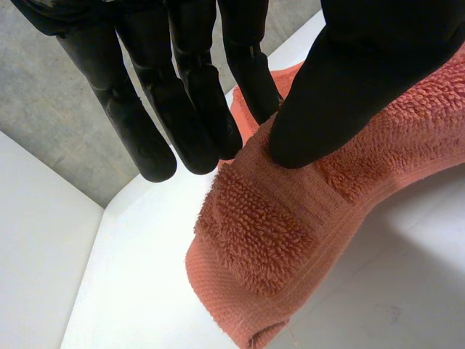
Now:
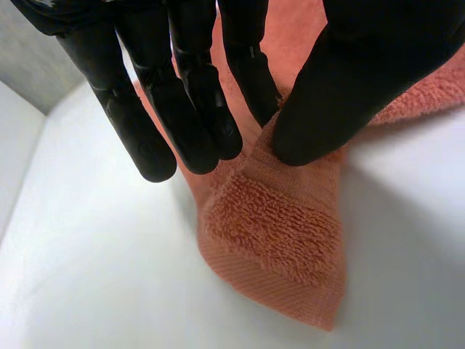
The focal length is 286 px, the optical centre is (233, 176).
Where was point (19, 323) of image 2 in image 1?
out of view
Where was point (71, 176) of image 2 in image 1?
[129, 296]
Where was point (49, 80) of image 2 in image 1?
[108, 174]
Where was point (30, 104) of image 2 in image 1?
[90, 199]
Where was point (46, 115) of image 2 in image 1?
[104, 208]
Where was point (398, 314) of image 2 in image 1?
out of view
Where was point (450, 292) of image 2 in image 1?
out of view
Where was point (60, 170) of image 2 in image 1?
[117, 284]
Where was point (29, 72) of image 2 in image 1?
[91, 169]
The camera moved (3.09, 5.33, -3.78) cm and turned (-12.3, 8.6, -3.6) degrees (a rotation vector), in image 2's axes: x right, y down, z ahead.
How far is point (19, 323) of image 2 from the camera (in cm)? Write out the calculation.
Match in image 1: out of view, so can't triangulate
Estimated depth ≈ 21.7 cm
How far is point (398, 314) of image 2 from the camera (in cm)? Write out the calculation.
Match in image 1: out of view, so can't triangulate
Estimated depth ≈ 10.5 cm
